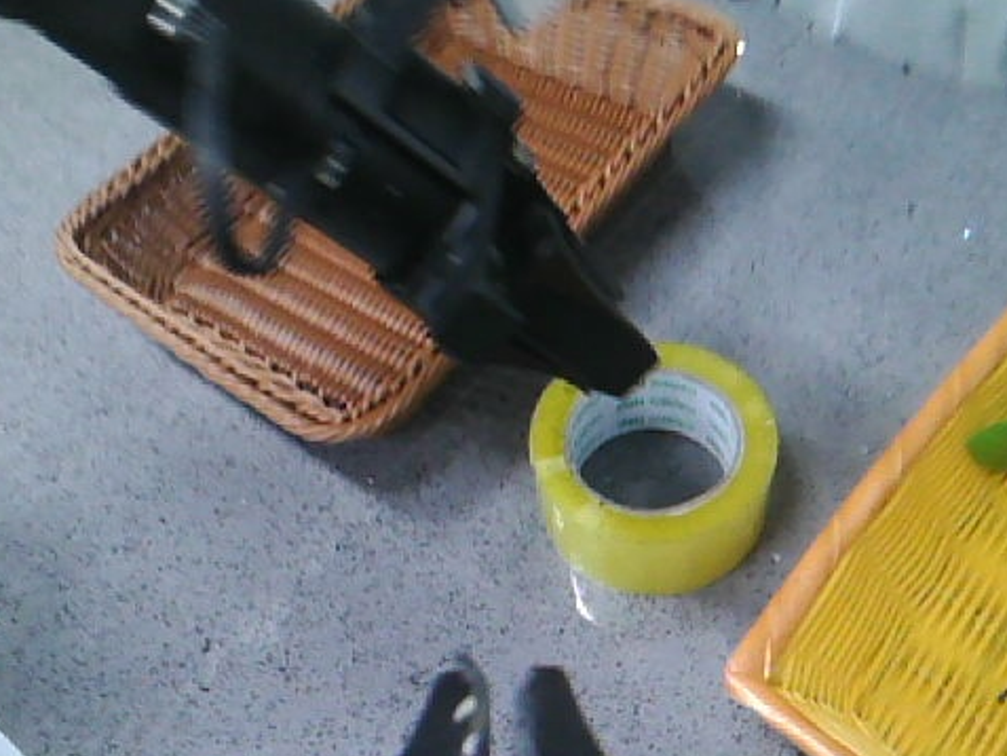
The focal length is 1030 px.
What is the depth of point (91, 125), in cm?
72.5
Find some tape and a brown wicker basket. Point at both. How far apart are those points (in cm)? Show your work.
Tape: at (670, 550), depth ≈ 44.5 cm
Brown wicker basket: at (307, 343), depth ≈ 57.1 cm
Gap across the image ≈ 20.6 cm
Depth gap = 57.1 − 44.5 = 12.6 cm
Straight-line distance = √(gap across the image² + depth gap²) = √(20.6² + 12.6²) = 24.1 cm
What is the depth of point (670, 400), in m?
0.51
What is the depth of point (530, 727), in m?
0.10
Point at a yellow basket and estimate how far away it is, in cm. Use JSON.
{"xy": [955, 645], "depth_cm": 43.3}
